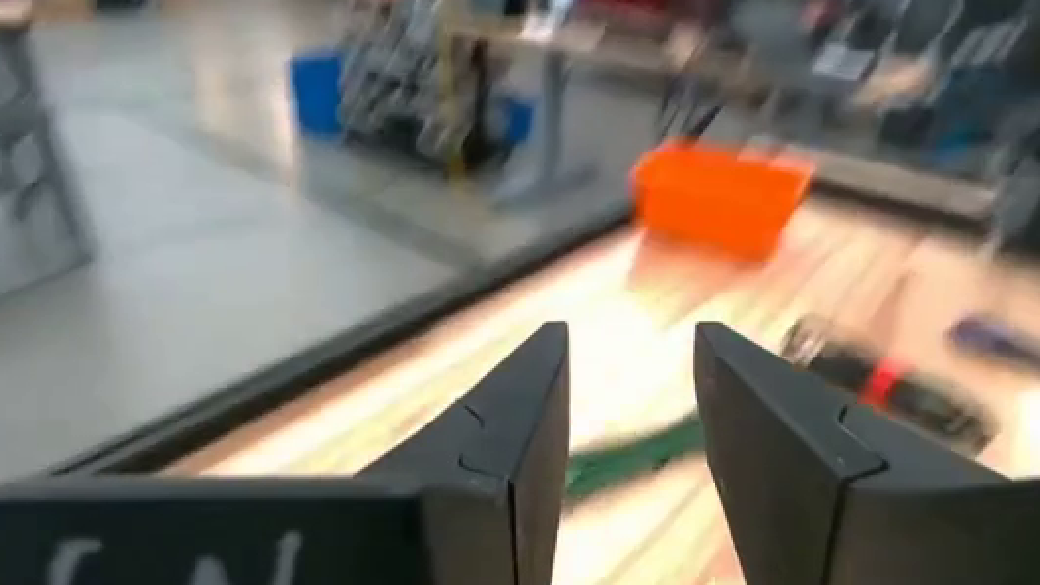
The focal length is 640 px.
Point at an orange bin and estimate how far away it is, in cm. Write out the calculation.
Location: (719, 197)
Edge pixels: (635, 188), (792, 214)
Apparent size = √((792 − 635)² + (214 − 188)²) = 159 px
Real size ≈ 14.5 cm
Distance = focal length × real size / apparent size = 640 × 14.5 / 159 = 58.4 cm
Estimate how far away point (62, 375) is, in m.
1.701
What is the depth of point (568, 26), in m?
2.629
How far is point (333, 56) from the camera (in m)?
3.528
